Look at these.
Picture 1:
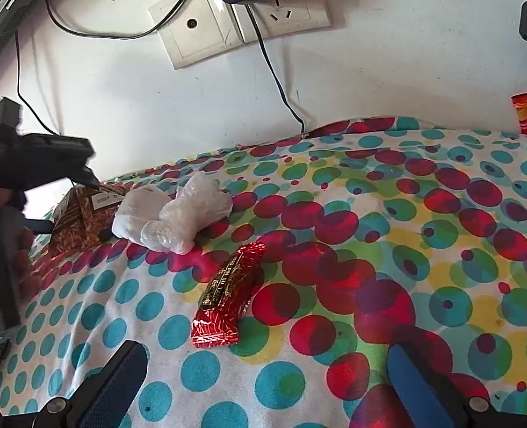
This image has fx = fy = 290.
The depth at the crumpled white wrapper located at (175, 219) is 19.3 cm.
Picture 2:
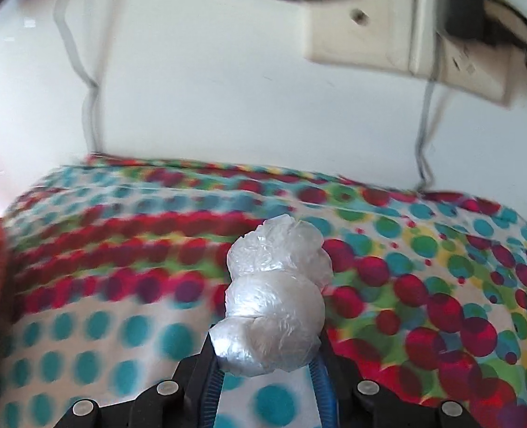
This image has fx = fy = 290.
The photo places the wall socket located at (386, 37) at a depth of 17.6 cm.
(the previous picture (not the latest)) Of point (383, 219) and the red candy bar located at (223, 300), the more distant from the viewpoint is point (383, 219).
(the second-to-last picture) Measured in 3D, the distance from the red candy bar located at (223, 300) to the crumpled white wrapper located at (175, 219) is 7.5 cm.
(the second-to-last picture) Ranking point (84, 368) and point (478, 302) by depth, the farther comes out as point (84, 368).
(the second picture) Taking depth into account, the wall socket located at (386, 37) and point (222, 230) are 20.4 cm apart.
